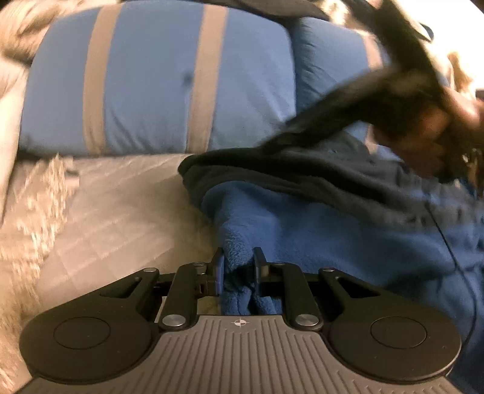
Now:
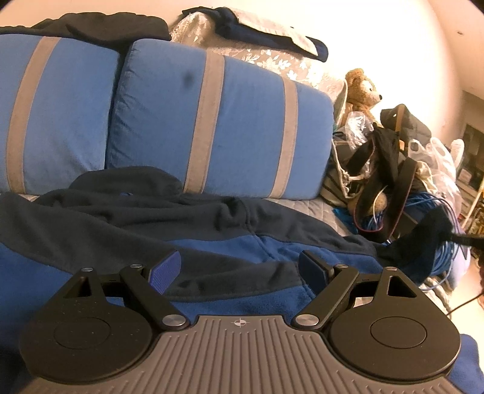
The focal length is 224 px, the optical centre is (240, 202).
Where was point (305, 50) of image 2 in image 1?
[418, 32]
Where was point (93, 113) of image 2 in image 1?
[284, 78]
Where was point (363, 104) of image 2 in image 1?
[463, 82]
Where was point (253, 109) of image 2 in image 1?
hidden
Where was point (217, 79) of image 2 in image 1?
[376, 59]
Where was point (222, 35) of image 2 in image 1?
[358, 18]
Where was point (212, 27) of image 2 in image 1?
[351, 13]
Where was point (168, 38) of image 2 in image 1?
[328, 19]
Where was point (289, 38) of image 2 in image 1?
[409, 23]
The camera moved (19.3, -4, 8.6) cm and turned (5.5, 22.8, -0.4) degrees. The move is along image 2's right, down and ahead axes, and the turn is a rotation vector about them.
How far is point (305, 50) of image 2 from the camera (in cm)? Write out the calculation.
Same point in image 1: (418, 32)
Lens distortion: too large to triangulate
Depth by eye ≈ 53.9 cm
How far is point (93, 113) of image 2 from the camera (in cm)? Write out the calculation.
Same point in image 1: (284, 78)
Lens distortion: too large to triangulate
Depth by eye ≈ 31.5 cm
